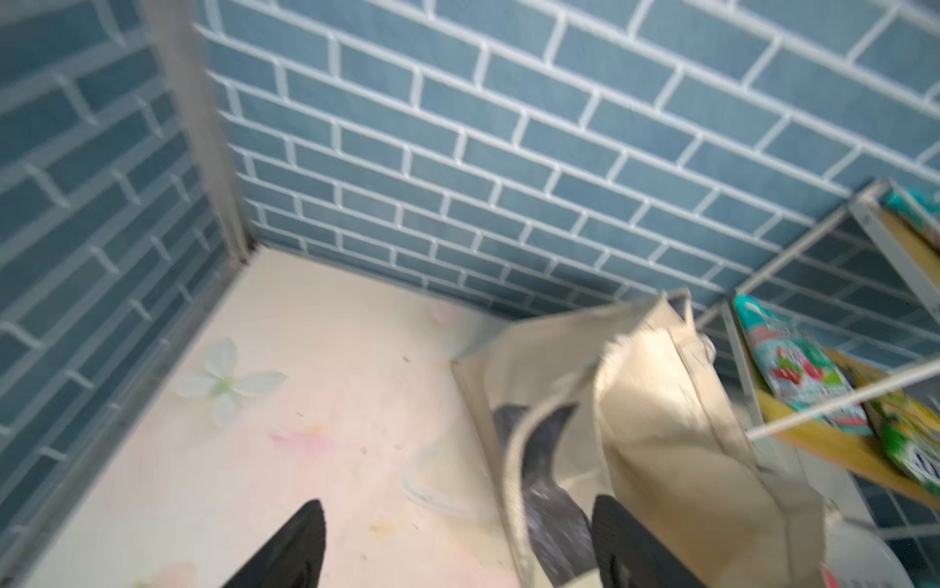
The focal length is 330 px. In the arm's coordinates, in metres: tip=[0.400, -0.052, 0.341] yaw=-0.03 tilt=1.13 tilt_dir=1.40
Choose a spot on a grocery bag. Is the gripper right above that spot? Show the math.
Grocery bag: at (582, 407)
Going straight down, the gripper lands at: (366, 560)
Offset right in the picture: about 0.128 m
Offset up in the picture: about 0.080 m
Picture right, in the arm's axes = (cos(yaw), sin(yaw)) = (cos(-0.03), sin(-0.03)) = (1.000, -0.030)
Picture up, in the arm's axes = (-sin(yaw), cos(yaw)) = (0.030, 1.000)
Move = offset right * picture right + offset up * picture up = 0.128 * (1.000, -0.030) + 0.080 * (0.030, 1.000) = (0.130, 0.076) m
Target = tip + move = (0.400, -0.052) + (0.130, 0.076) = (0.530, 0.024) m
Length of the move = sqrt(0.130^2 + 0.076^2) = 0.151 m
Lined up (within 0.02 m)? 0.151 >= 0.02, so no
